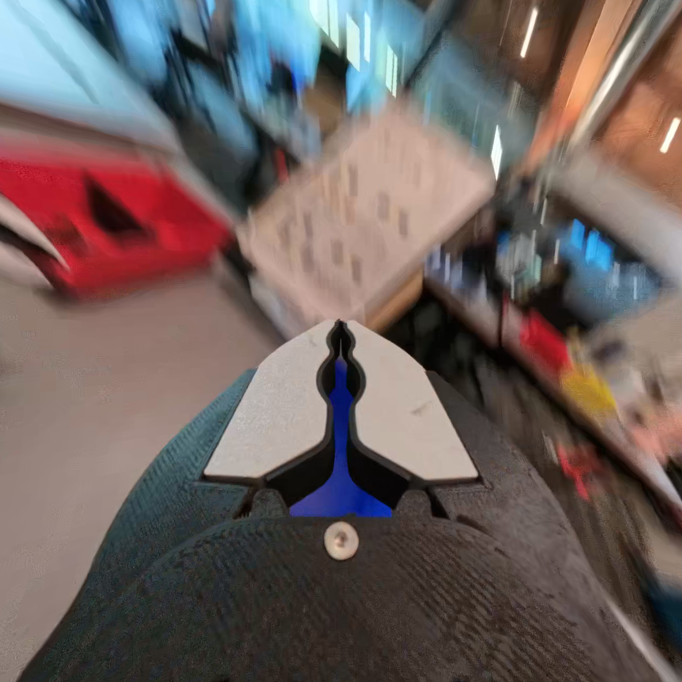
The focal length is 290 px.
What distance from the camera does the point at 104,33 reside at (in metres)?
2.75

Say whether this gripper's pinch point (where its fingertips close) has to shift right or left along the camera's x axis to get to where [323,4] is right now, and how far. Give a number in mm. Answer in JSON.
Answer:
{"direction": "left", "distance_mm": 247}

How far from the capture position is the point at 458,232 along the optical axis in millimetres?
533

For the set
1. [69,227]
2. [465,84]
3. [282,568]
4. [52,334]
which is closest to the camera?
[282,568]

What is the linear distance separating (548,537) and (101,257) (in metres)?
0.53

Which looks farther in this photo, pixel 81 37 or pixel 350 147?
pixel 81 37

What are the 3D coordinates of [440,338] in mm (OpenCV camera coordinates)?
(659, -18, 1885)

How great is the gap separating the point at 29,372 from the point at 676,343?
7.22 m

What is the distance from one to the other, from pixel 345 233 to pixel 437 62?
237.76 inches

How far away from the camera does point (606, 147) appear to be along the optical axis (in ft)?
14.59

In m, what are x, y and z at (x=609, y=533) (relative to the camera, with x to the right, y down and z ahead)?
(2.358, 1.688, 2.511)

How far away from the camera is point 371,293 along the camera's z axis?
0.54 m

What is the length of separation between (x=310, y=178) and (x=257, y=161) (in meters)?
2.30

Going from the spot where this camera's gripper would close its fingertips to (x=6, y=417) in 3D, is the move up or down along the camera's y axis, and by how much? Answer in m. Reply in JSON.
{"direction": "down", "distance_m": 0.088}

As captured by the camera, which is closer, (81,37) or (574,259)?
(81,37)

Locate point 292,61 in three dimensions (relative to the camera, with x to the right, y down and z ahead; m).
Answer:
(-0.616, -3.520, 3.610)

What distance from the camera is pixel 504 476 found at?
6.4cm

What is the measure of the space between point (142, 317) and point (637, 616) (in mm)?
3526

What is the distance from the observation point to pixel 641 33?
2202 mm

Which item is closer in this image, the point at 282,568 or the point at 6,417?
the point at 282,568

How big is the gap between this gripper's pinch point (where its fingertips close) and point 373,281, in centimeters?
41.7

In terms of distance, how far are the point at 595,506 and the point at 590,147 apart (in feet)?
16.92

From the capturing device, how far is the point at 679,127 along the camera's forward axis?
3.49m

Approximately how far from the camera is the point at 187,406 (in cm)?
41.4

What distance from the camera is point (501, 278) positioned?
2433 mm

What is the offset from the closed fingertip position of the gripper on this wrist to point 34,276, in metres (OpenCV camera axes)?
(-0.280, -0.051, 0.117)

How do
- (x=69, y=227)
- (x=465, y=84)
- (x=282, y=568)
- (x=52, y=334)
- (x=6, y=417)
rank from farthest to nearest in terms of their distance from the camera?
(x=465, y=84), (x=69, y=227), (x=52, y=334), (x=6, y=417), (x=282, y=568)
